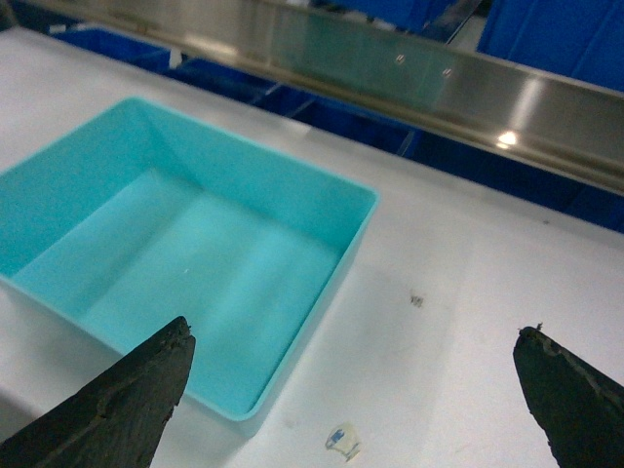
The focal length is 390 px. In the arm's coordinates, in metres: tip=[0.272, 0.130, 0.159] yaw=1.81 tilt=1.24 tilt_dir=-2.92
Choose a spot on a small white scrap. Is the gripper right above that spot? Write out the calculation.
Small white scrap: at (341, 442)
Spot straight below the gripper: below the picture
Offset right in the picture ≈ 0.025 m
Offset up in the picture ≈ 0.037 m
Picture right, in the arm's axes = (cos(yaw), sin(yaw)) = (cos(1.81), sin(1.81)) = (-0.237, 0.972)
Picture up, in the arm's axes = (-sin(yaw), cos(yaw)) = (-0.972, -0.237)
Move = offset right × picture right + offset up × picture up = 0.025 × (-0.237, 0.972) + 0.037 × (-0.972, -0.237) = (-0.042, 0.016) m
Goal = tip + move = (0.272, 0.130) + (-0.042, 0.016) = (0.230, 0.146) m
Length of the move = √((-0.042)² + 0.016²) = 0.045 m
Lined up (within 0.02 m)? 0.045 ≥ 0.02, so no
